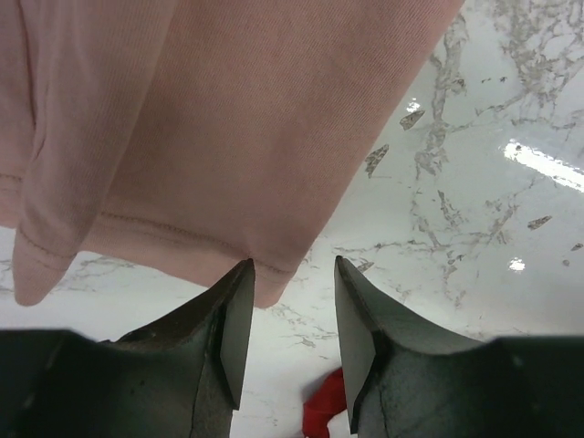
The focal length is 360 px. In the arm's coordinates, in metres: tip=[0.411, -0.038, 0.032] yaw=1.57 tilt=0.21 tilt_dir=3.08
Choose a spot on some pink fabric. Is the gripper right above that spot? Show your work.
Pink fabric: pixel (185, 137)
Where the gripper would land: (293, 249)
Gap right in the picture ≈ -0.037 m
Gap up in the picture ≈ 0.052 m
Picture right, in the arm's axes = (cos(yaw), sin(yaw)) = (cos(1.57), sin(1.57)) = (0.001, 1.000)
Picture up, in the arm's axes = (-sin(yaw), cos(yaw)) = (-1.000, 0.001)
Move = gap right × picture right + gap up × picture up = -0.037 × (0.001, 1.000) + 0.052 × (-1.000, 0.001) = (-0.052, -0.037) m
Target = tip + move = (0.411, -0.038) + (-0.052, -0.037) = (0.359, -0.075) m
Length of the move = √((-0.052)² + (-0.037)²) = 0.064 m
Lined up (within 0.02 m)? 0.064 ≥ 0.02, so no
